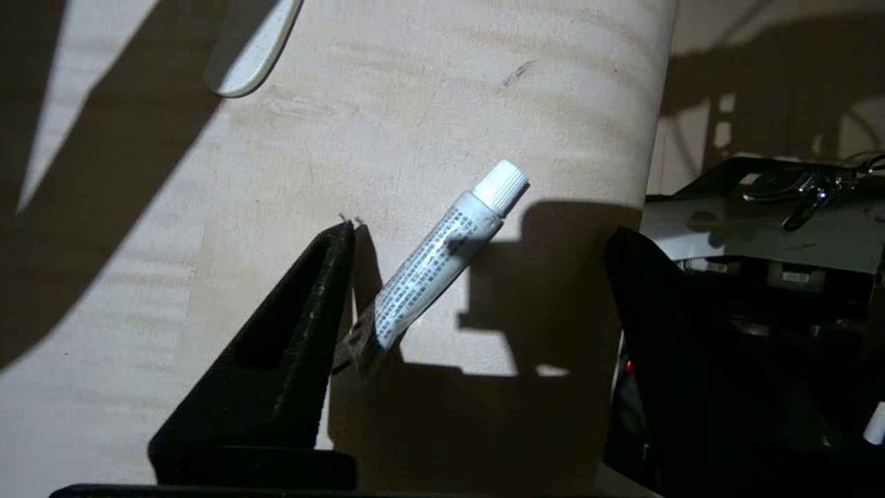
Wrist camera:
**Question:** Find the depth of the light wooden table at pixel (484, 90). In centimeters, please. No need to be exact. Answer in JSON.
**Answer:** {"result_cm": 13}

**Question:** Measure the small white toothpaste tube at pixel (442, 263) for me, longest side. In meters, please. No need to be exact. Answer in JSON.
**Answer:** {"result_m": 0.07}

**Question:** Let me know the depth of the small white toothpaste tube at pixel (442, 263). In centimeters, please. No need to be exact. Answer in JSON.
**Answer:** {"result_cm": 12}

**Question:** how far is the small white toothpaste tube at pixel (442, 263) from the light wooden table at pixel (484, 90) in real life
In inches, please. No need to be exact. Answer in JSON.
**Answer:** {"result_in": 2}

